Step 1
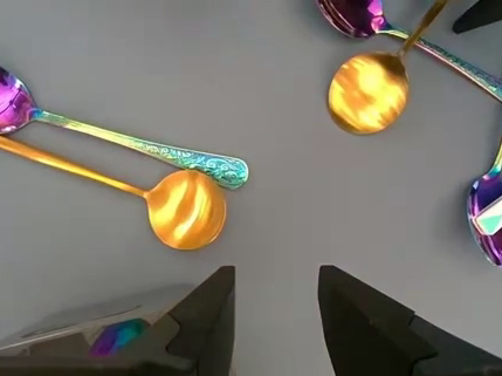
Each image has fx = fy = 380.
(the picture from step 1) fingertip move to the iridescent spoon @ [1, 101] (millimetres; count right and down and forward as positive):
(-146, -43, +124)
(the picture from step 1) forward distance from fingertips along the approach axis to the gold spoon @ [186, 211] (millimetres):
117
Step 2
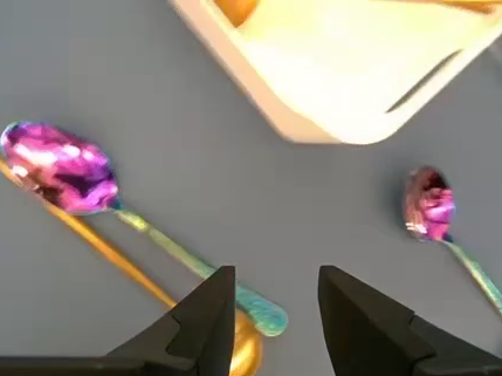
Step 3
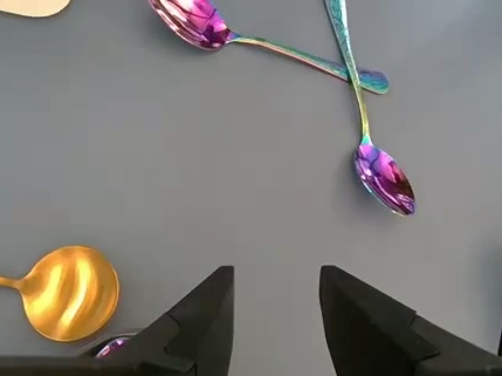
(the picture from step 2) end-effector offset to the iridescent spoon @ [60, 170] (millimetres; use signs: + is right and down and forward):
(-105, -10, +97)
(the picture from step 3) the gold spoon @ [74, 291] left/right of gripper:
left
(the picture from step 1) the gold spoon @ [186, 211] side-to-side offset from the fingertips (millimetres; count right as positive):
-43
